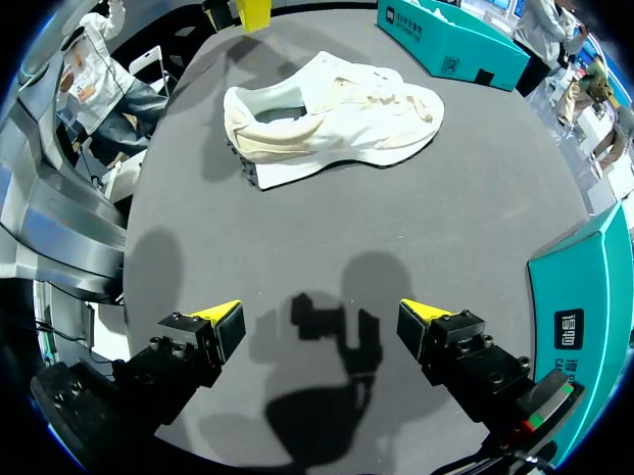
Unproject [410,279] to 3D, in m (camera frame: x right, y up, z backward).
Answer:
(0.101, -0.046, -0.215)

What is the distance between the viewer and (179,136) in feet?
1.041

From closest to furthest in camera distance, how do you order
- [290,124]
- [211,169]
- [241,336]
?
[241,336]
[290,124]
[211,169]

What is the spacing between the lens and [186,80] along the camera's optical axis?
0.396 m

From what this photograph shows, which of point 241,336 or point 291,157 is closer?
point 241,336

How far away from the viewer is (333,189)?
0.831 feet

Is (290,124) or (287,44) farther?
(287,44)

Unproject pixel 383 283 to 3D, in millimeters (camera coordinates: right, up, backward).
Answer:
(70, -49, -217)

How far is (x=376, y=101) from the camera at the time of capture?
184 millimetres

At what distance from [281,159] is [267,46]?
46.3 centimetres

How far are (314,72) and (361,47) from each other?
346 mm

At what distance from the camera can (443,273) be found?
213 millimetres

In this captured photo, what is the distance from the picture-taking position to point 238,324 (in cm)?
10.5

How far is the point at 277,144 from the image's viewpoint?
7.97 inches

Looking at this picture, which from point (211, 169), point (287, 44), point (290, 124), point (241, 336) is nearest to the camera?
point (241, 336)

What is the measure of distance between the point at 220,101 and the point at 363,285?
1.355ft

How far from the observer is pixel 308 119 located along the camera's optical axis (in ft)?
0.597

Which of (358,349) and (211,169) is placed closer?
(358,349)

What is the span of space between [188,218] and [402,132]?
299mm

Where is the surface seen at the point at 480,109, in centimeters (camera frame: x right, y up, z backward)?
(32.4, 24.8, -27.9)

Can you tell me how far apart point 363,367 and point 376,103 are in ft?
0.900

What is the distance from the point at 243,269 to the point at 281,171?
0.122m

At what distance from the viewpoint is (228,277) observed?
234 millimetres
